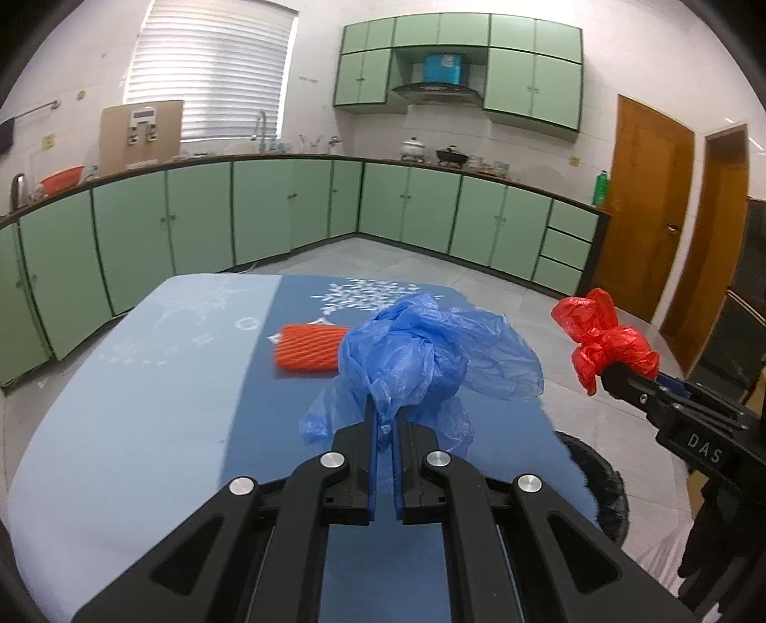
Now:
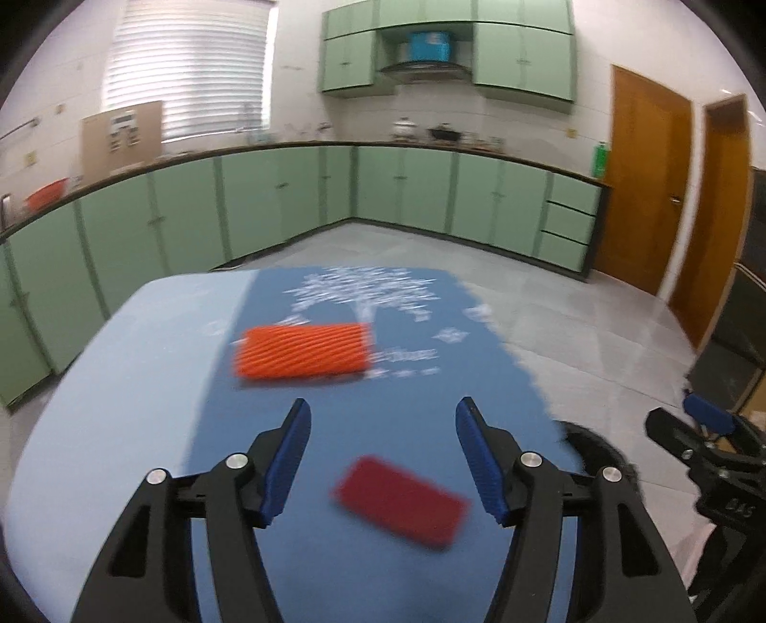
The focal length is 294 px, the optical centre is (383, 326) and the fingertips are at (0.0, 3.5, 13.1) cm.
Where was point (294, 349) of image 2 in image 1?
[329, 345]
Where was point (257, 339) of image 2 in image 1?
[294, 335]
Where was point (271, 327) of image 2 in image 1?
[307, 325]
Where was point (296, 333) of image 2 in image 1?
[330, 332]
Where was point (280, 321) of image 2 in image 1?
[313, 321]
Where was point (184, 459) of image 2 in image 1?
[227, 436]
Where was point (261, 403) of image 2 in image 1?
[299, 391]
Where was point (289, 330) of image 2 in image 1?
[324, 329]
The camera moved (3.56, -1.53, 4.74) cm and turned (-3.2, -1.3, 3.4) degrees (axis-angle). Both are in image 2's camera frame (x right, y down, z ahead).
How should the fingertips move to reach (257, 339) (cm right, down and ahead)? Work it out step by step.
Same point in image 1: (294, 335)
Lens distortion: too large to triangulate
Estimated depth ≈ 27.5 cm
Right of the camera ≈ -12.6 cm
Down from the camera ≈ 1.3 cm
Offset = (right, down, depth) - fingertips = (-12.6, 1.3, 27.5) - (0.0, 3.5, 13.1) = (-12.6, -2.2, 14.4) cm
Between the fingers? no
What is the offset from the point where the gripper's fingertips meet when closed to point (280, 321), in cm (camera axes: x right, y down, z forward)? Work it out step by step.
Same point in image 1: (313, 321)
Lens distortion: too large to triangulate
Estimated depth ≈ 34.8 cm
Right of the camera ≈ -12.8 cm
Down from the camera ≈ -0.5 cm
Offset = (right, down, depth) - fingertips = (-12.8, -0.5, 34.8) - (0.0, 3.5, 13.1) = (-12.8, -4.0, 21.7) cm
Between the fingers? no
